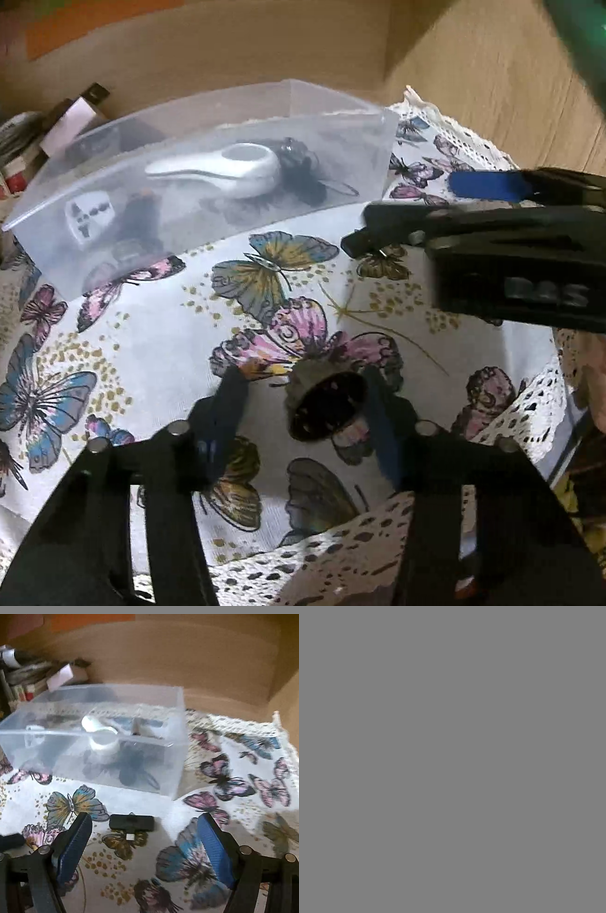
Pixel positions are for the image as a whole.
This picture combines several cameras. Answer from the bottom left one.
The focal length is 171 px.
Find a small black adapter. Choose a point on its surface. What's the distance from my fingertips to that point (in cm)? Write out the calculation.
Where the fingertips would meet: at (145, 819), depth ≈ 12.9 cm
Small black adapter: at (132, 822), depth ≈ 16.2 cm
Forward = object depth - fingertip depth = 16.2 - 12.9 = 3.3 cm
Right of the fingertips ≈ -1.3 cm
Down from the fingertips ≈ 1.2 cm
Straight-line distance = √(forward² + right² + down²) = √(3.3² + (-1.3)² + 1.2²) = 3.7 cm
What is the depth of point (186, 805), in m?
0.18
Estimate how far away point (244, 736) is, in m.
0.27
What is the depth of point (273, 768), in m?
0.22
